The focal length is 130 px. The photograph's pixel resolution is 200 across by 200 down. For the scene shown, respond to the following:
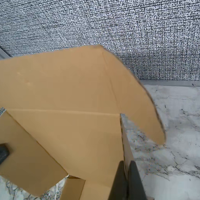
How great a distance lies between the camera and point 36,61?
0.097m

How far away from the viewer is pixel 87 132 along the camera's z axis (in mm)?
128

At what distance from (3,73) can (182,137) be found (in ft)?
1.010

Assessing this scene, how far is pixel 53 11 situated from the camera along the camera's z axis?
0.374 meters

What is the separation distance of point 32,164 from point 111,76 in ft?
0.595

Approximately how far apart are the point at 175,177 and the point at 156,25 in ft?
1.014

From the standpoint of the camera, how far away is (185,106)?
29.1 centimetres

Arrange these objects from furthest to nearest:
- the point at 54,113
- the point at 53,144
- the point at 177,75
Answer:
1. the point at 177,75
2. the point at 53,144
3. the point at 54,113

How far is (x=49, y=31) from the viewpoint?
1.429ft

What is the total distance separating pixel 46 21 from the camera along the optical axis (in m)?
0.412

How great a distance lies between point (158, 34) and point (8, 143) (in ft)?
1.099

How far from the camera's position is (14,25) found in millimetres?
479

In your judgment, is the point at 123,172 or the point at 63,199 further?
the point at 63,199

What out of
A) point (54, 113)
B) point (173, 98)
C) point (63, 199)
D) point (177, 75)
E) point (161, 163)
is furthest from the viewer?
point (177, 75)

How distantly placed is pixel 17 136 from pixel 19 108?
0.163 feet

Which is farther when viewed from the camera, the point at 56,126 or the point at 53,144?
the point at 53,144

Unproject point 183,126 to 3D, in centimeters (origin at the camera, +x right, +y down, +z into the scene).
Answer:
(19.2, 5.9, 26.9)

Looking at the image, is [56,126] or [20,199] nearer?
[56,126]

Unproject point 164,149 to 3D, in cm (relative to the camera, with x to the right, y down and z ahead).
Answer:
(14.1, 10.2, 26.6)

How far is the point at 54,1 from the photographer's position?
34.8 cm

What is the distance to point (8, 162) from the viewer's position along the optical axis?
18.8 cm

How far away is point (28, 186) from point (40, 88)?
153 millimetres

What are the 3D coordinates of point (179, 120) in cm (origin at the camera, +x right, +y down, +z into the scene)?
(18.9, 4.7, 28.1)
